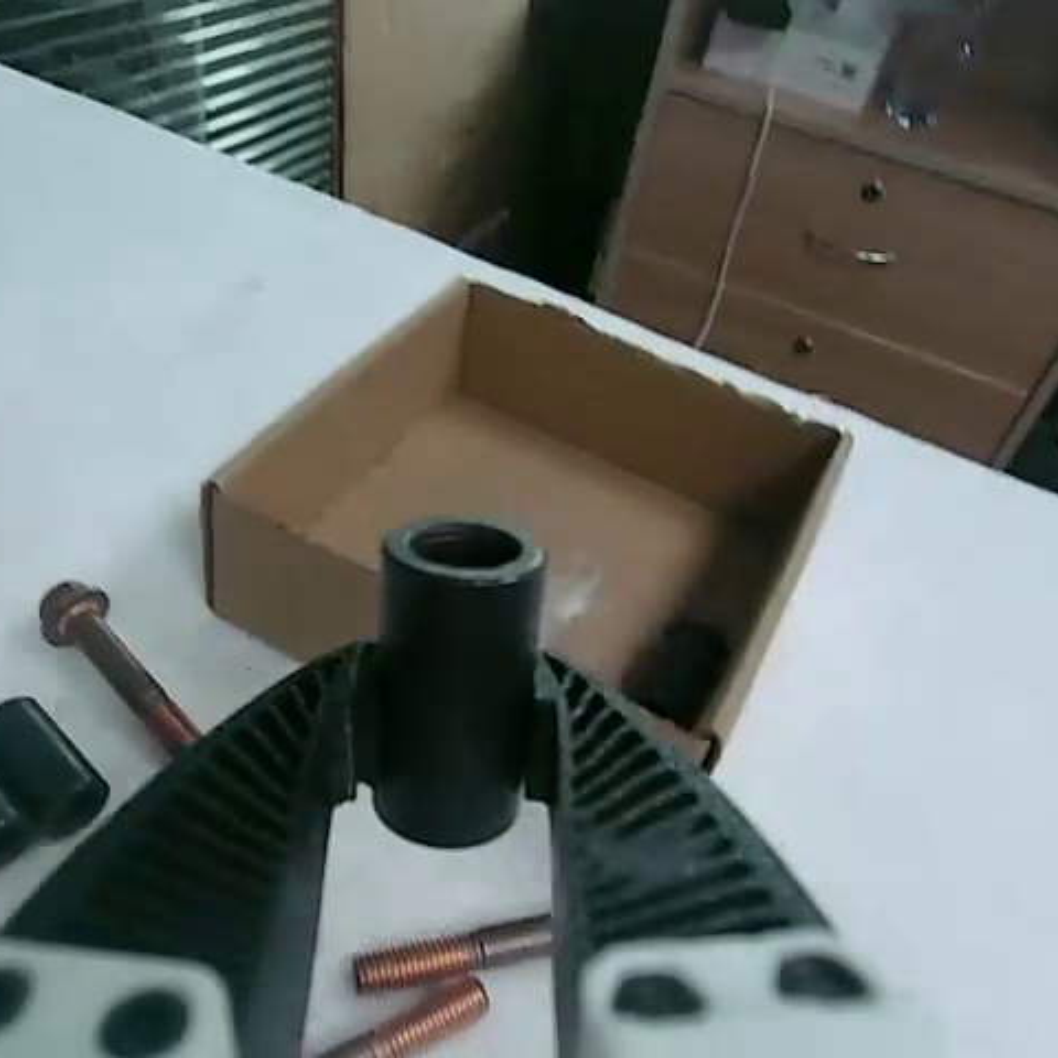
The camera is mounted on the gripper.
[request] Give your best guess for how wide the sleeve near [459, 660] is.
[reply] It measures about 2.3 centimetres.
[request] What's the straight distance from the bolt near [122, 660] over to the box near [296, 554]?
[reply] Just about 5.6 centimetres.
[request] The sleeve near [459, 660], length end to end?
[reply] Around 4.2 centimetres, longest side.
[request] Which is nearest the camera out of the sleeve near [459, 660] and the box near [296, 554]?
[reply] The sleeve, it seems.
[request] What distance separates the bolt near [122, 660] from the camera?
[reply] 27.4 centimetres, roughly.
